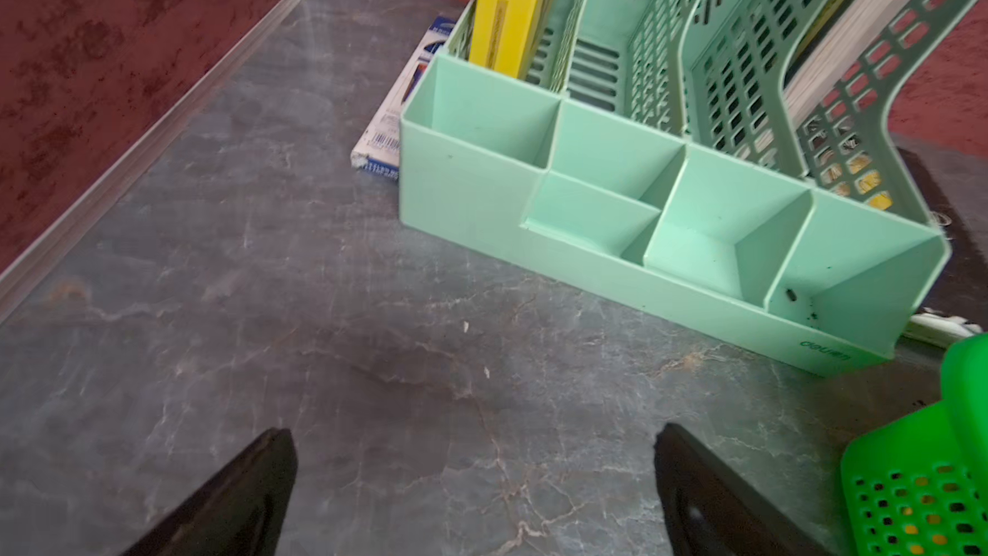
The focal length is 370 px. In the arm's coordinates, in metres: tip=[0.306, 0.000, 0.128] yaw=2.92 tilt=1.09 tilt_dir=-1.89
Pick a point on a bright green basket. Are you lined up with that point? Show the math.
Bright green basket: pixel (908, 460)
Spot straight below the gripper: (429, 478)
Offset right in the image ≈ 0.245 m
Offset up in the image ≈ 0.006 m
Image right, in the arm's axes = (cos(yaw), sin(yaw)) = (cos(2.92), sin(2.92)) = (-0.976, 0.220)
Image up, in the arm's axes = (-sin(yaw), cos(yaw)) = (-0.220, -0.976)
Move = offset right × image right + offset up × image up = 0.245 × (-0.976, 0.220) + 0.006 × (-0.220, -0.976) = (-0.240, 0.048) m
Target = tip + move = (0.306, 0.000) + (-0.240, 0.048) = (0.066, 0.048) m
Length of the move = √((-0.240)² + 0.048²) = 0.245 m
Lined up (within 0.02 m)? 0.245 ≥ 0.02, so no
